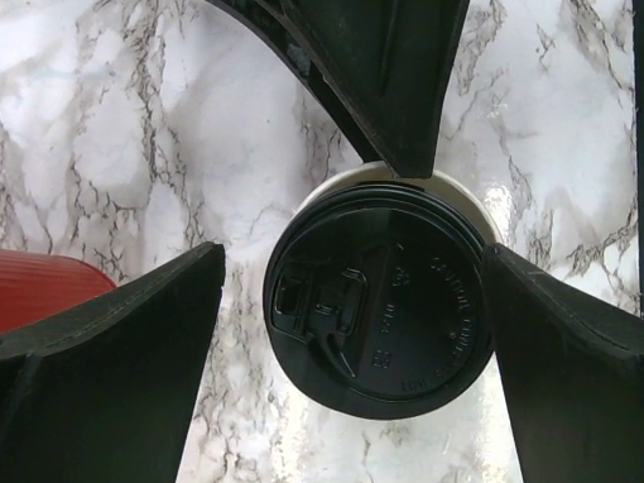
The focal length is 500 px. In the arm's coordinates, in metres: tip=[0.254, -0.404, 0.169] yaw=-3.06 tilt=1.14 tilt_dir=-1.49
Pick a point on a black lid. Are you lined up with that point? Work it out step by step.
Black lid: pixel (378, 330)
Going straight down, the gripper lands at: (352, 264)
Offset right in the picture ≈ 0.008 m
Offset up in the picture ≈ -0.022 m
Picture right, in the arm's axes = (cos(yaw), sin(yaw)) = (cos(-3.06), sin(-3.06)) = (-0.997, -0.082)
Picture up, in the arm's axes = (-sin(yaw), cos(yaw)) = (0.082, -0.997)
Move = offset right × picture right + offset up × picture up = 0.008 × (-0.997, -0.082) + (-0.022) × (0.082, -0.997) = (-0.010, 0.021) m
Goal = tip + move = (0.254, -0.404) + (-0.010, 0.021) = (0.244, -0.383) m
Distance to move = √((-0.010)² + 0.021²) = 0.023 m
Lined up (within 0.02 m)? 0.023 ≥ 0.02, so no
